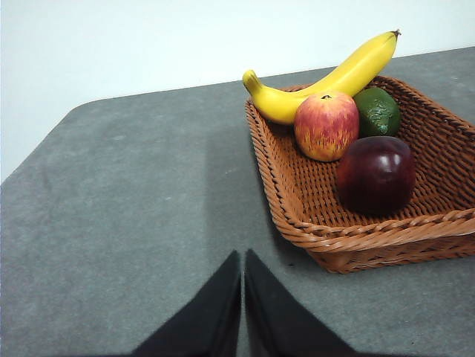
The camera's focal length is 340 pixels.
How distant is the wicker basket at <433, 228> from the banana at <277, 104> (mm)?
230mm
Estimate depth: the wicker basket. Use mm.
204mm
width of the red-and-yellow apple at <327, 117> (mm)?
67mm
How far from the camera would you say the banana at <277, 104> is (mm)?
388mm
